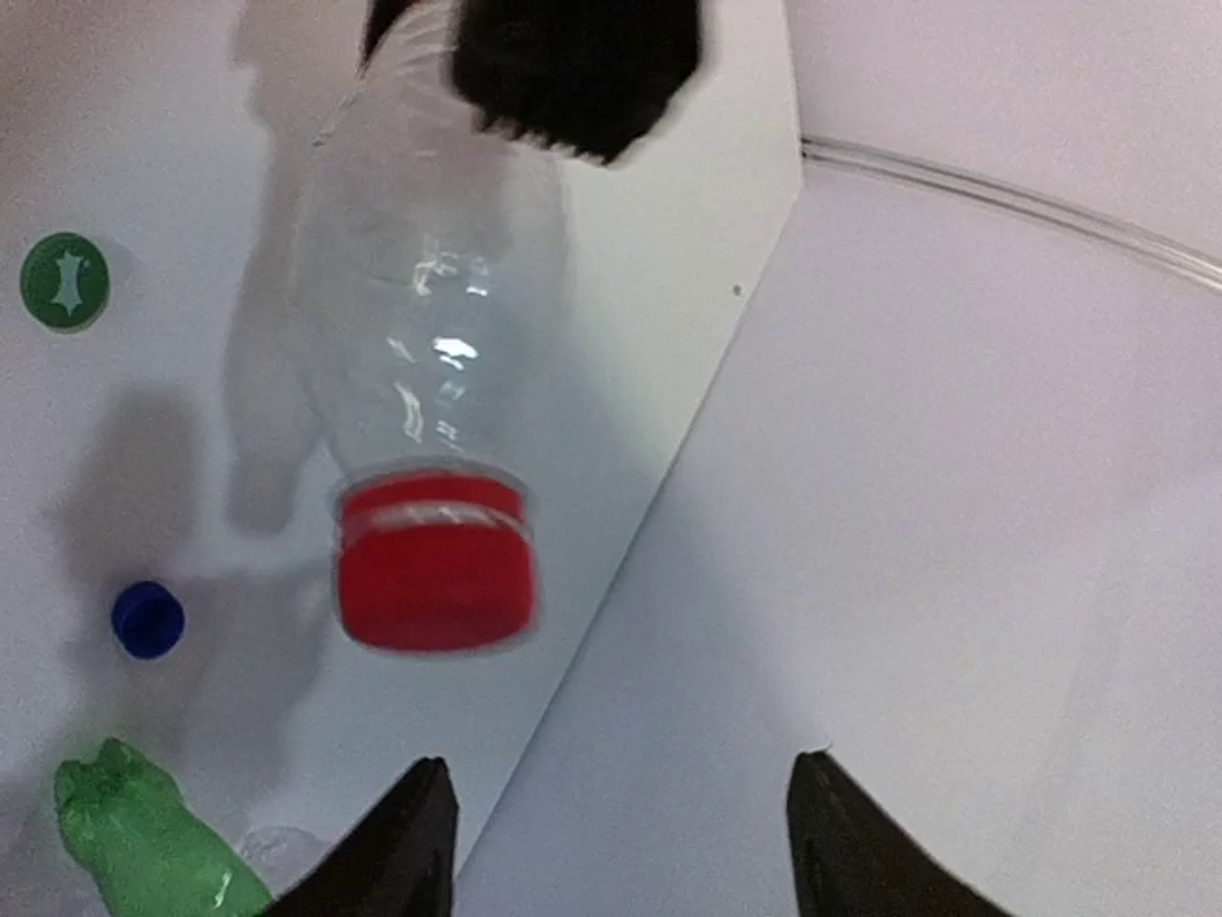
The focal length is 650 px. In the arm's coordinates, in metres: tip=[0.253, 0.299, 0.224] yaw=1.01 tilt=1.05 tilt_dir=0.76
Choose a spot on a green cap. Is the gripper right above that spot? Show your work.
Green cap: at (65, 276)
Spot straight below the gripper: (100, 432)
Offset right in the picture ≈ 0.007 m (measured parallel to the ground, though from here the point appears left of the landing spot)
Offset up in the picture ≈ 0.059 m
Picture right, in the arm's axes = (cos(yaw), sin(yaw)) = (cos(1.01), sin(1.01)) = (0.532, 0.847)
Picture up, in the arm's axes = (-sin(yaw), cos(yaw)) = (-0.847, 0.532)
Move = offset right · picture right + offset up · picture up = 0.007 · (0.532, 0.847) + 0.059 · (-0.847, 0.532) = (-0.046, 0.037) m
Target = tip + move = (0.253, 0.299) + (-0.046, 0.037) = (0.207, 0.336) m
Distance to move = √((-0.046)² + 0.037²) = 0.059 m
Lined up (within 0.02 m)? 0.059 ≥ 0.02, so no
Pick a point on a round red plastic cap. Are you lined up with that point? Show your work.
Round red plastic cap: at (430, 581)
Spot straight below the gripper: (100, 432)
Offset right in the picture ≈ 0.004 m
Offset up in the picture ≈ 0.027 m (measured parallel to the ground, though from here the point appears below the landing spot)
Picture right, in the arm's axes = (cos(yaw), sin(yaw)) = (cos(1.01), sin(1.01)) = (0.532, 0.847)
Picture up, in the arm's axes = (-sin(yaw), cos(yaw)) = (-0.847, 0.532)
Move = offset right · picture right + offset up · picture up = 0.004 · (0.532, 0.847) + 0.027 · (-0.847, 0.532) = (-0.021, 0.018) m
Target = tip + move = (0.253, 0.299) + (-0.021, 0.018) = (0.232, 0.317) m
Distance to move = √((-0.021)² + 0.018²) = 0.028 m
Lined up (within 0.02 m)? 0.028 ≥ 0.02, so no
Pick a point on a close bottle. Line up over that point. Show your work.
Close bottle: at (430, 243)
Spot straight below the gripper: (100, 432)
Offset right in the picture ≈ 0.033 m
Offset up in the picture ≈ 0.067 m
Picture right, in the arm's axes = (cos(yaw), sin(yaw)) = (cos(1.01), sin(1.01)) = (0.532, 0.847)
Picture up, in the arm's axes = (-sin(yaw), cos(yaw)) = (-0.847, 0.532)
Move = offset right · picture right + offset up · picture up = 0.033 · (0.532, 0.847) + 0.067 · (-0.847, 0.532) = (-0.039, 0.064) m
Target = tip + move = (0.253, 0.299) + (-0.039, 0.064) = (0.214, 0.363) m
Distance to move = √((-0.039)² + 0.064²) = 0.075 m
Lined up already (within 0.02 m)? 0.075 ≥ 0.02, so no
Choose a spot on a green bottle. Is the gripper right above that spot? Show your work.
Green bottle: at (155, 860)
Spot straight below the gripper: (100, 432)
Offset right in the picture ≈ -0.085 m (measured parallel to the ground, though from here the point appears right of the landing spot)
Offset up in the picture ≈ -0.111 m
Picture right, in the arm's axes = (cos(yaw), sin(yaw)) = (cos(1.01), sin(1.01)) = (0.532, 0.847)
Picture up, in the arm's axes = (-sin(yaw), cos(yaw)) = (-0.847, 0.532)
Move = offset right · picture right + offset up · picture up = -0.085 · (0.532, 0.847) + (-0.111) · (-0.847, 0.532) = (0.049, -0.131) m
Target = tip + move = (0.253, 0.299) + (0.049, -0.131) = (0.302, 0.168) m
Distance to move = √(0.049² + (-0.131)²) = 0.140 m
Lined up (within 0.02 m)? 0.140 ≥ 0.02, so no
